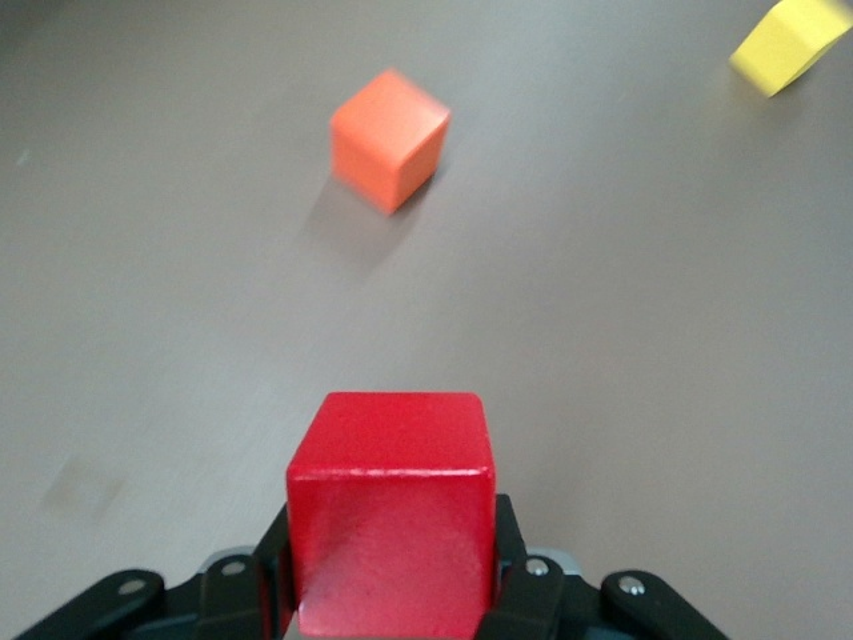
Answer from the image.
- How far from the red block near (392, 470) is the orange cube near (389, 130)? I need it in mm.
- 220 millimetres.
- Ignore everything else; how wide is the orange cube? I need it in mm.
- 65 millimetres.
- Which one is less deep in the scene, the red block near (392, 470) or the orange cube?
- The red block.
